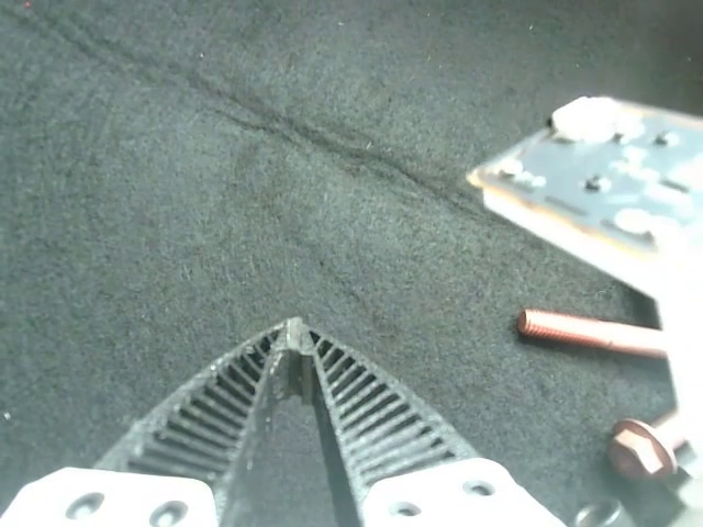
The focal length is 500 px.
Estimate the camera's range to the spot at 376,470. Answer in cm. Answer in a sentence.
That's 8.3 cm.

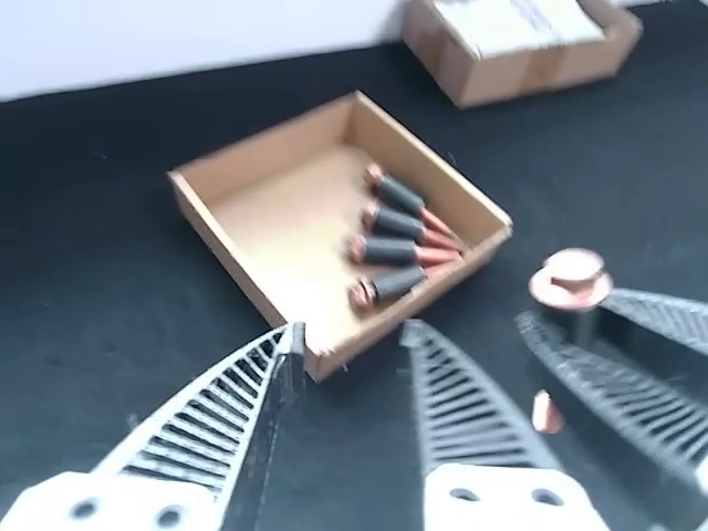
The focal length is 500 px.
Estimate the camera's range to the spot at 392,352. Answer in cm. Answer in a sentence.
That's 30.8 cm.

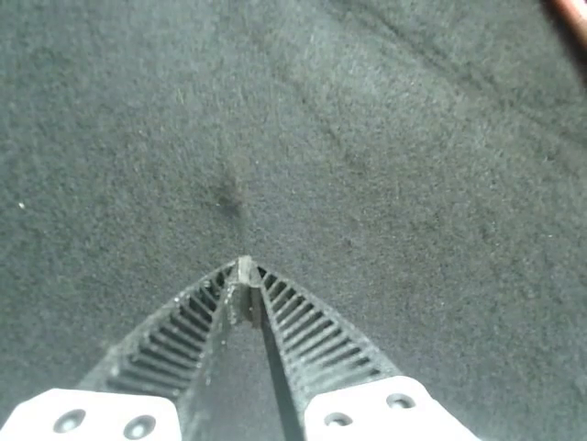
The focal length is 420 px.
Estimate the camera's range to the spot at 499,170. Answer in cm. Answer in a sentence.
That's 16.8 cm.

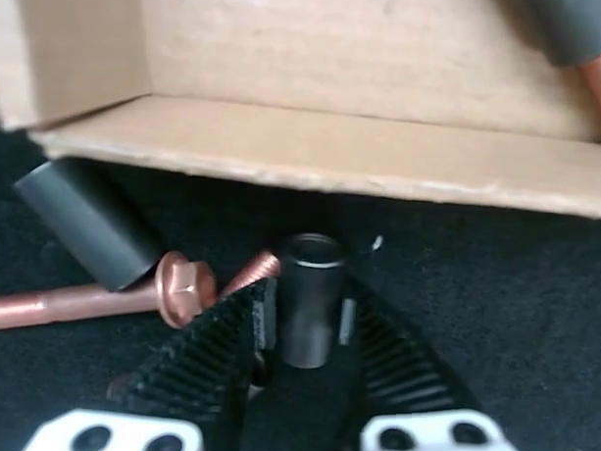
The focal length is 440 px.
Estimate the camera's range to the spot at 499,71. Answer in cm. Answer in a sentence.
That's 10.7 cm.

